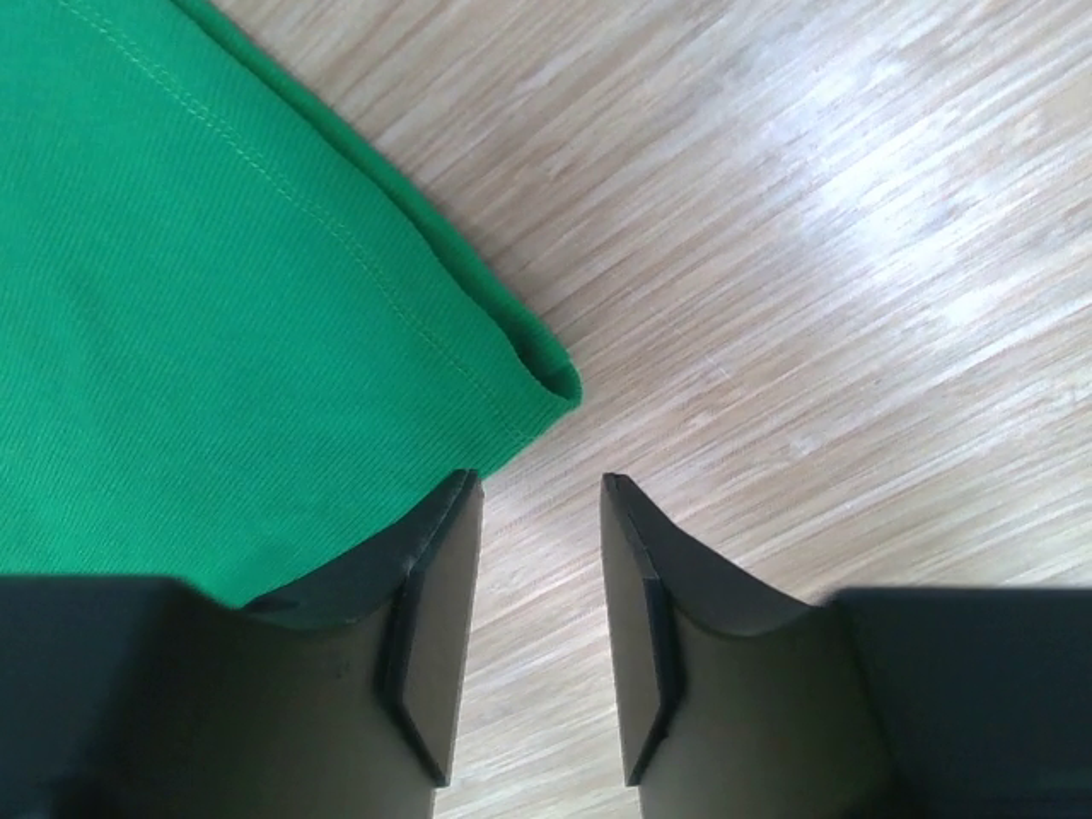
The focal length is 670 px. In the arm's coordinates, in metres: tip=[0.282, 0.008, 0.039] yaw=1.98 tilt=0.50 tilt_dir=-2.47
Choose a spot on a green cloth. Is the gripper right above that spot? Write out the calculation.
Green cloth: pixel (256, 345)
Where the gripper would land: (553, 432)
Error right in the image ~ -0.078 m
Error up in the image ~ 0.022 m
Image right, in the arm's axes = (cos(yaw), sin(yaw)) = (cos(1.98), sin(1.98)) = (-0.398, 0.917)
Image up, in the arm's axes = (-sin(yaw), cos(yaw)) = (-0.917, -0.398)
Move = error right * image right + error up * image up = -0.078 * (-0.398, 0.917) + 0.022 * (-0.917, -0.398) = (0.011, -0.080) m
New position = tip + move = (0.282, 0.008) + (0.011, -0.080) = (0.293, -0.072) m
Length of the move = sqrt(0.011**2 + (-0.080)**2) = 0.081 m
Lined up (within 0.02 m)? 0.081 >= 0.02, so no
